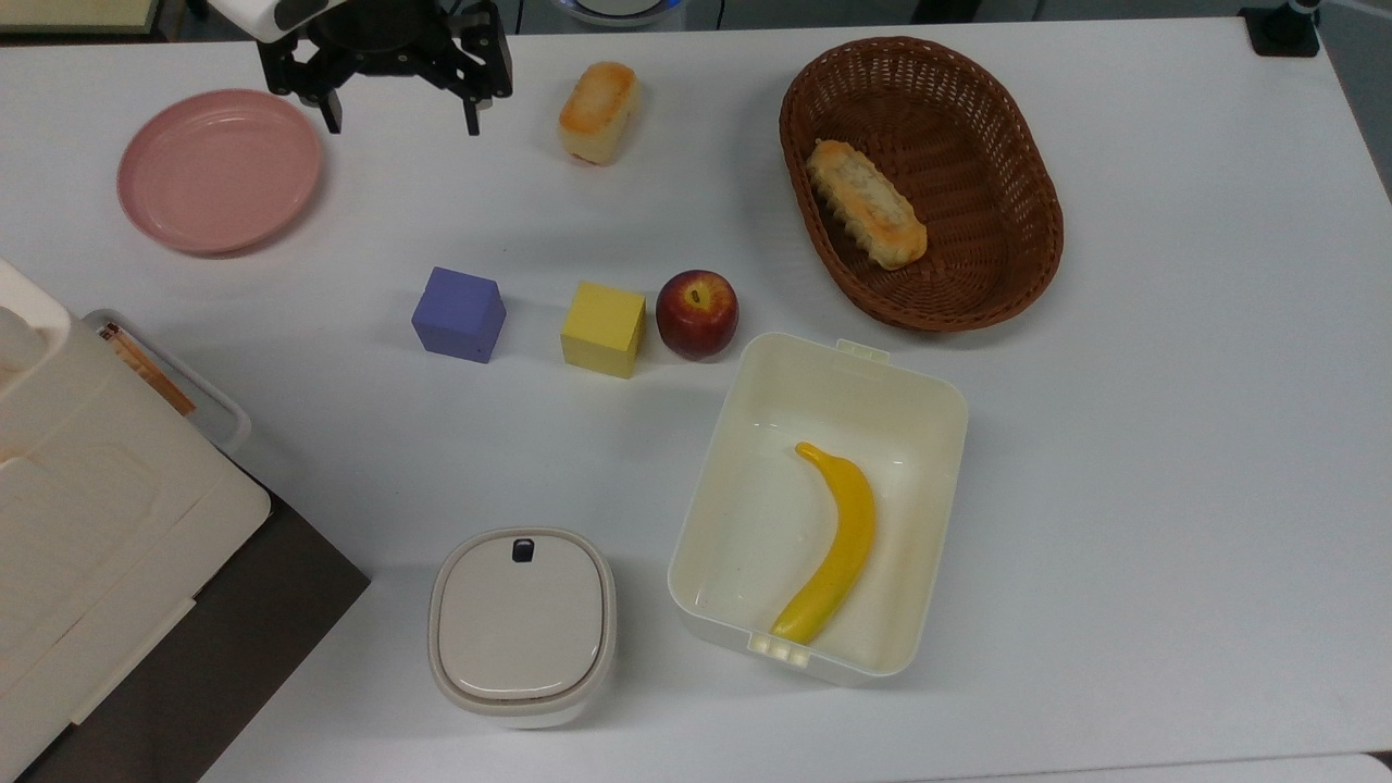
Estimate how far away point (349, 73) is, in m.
0.602
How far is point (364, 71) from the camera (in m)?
0.609
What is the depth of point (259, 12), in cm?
46.7
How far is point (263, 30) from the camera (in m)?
0.477
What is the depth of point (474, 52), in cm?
59.8
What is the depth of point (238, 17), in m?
0.470
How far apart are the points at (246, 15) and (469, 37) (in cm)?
15.5
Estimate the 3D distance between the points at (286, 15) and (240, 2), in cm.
2.2
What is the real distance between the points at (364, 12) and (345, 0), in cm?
1.2
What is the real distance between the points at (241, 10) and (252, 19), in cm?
0.6
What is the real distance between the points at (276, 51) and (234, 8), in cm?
12.4
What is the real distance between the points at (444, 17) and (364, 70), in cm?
6.3
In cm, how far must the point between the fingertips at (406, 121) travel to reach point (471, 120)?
5.1
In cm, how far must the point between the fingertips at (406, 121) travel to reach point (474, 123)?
5.2
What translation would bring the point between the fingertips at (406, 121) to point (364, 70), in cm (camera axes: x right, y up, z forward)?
-0.6, 1.3, -6.8
